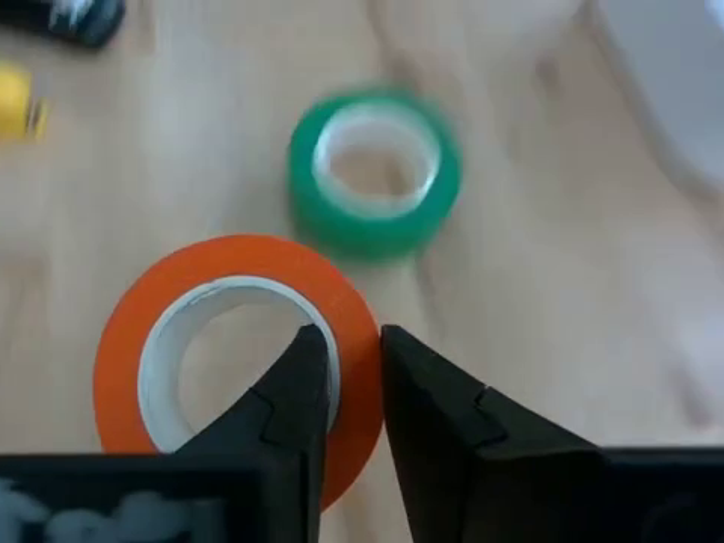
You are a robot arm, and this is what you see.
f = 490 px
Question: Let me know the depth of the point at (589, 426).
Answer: 173 millimetres

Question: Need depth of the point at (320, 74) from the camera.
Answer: 216 millimetres

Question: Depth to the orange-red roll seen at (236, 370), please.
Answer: 164 millimetres

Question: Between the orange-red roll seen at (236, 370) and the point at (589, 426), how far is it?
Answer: 121 millimetres

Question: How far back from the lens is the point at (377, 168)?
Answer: 201 millimetres

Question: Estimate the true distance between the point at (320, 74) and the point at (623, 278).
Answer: 149 millimetres

